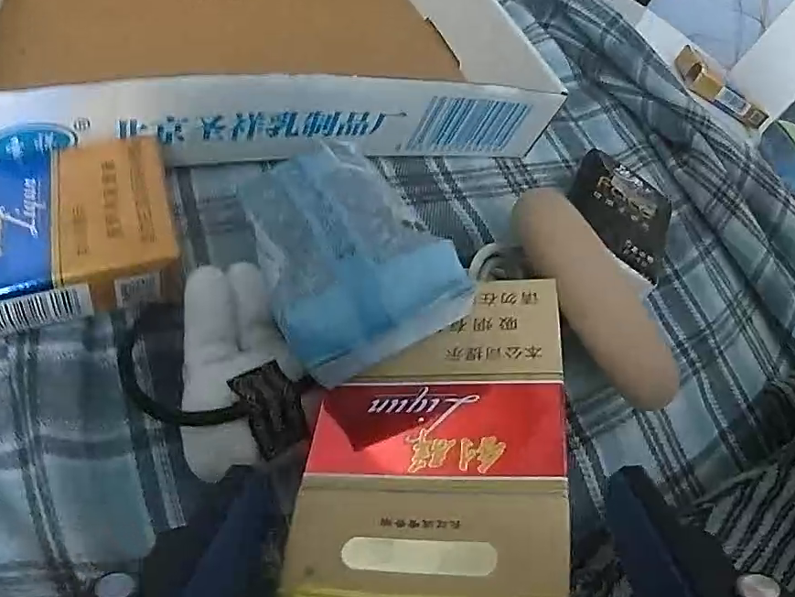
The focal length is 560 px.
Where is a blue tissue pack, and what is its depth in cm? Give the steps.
Position in the image: (358, 279)
Endpoints: (270, 296), (415, 216)
Size in the image = √((415 − 270)² + (296 − 216)²) = 166 px
True size ≈ 3.8 cm
Depth = focal length × true size ÷ size in the image = 560 × 3.8 ÷ 166 = 12.8 cm
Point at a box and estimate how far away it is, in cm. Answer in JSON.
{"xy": [236, 27], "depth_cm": 21.9}
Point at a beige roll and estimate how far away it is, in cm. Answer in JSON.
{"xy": [602, 308], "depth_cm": 14.0}
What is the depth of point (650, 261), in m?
0.212
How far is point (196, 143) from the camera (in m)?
0.161
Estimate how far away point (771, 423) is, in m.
0.223
